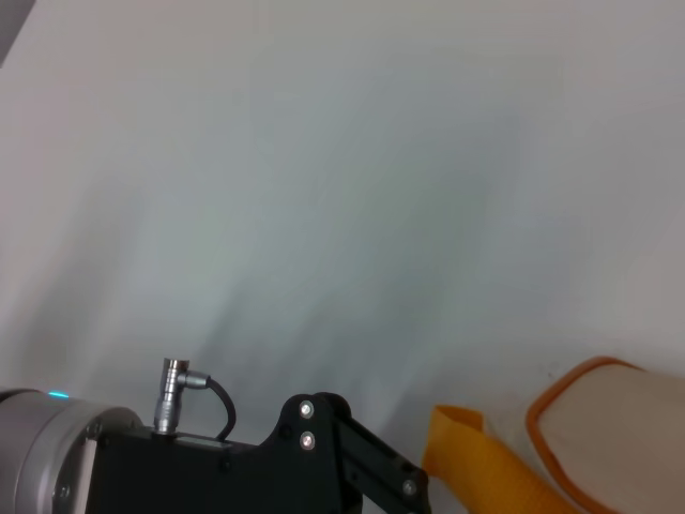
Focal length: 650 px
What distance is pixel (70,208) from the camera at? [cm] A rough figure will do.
45 centimetres
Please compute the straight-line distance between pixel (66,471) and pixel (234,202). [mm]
169 millimetres
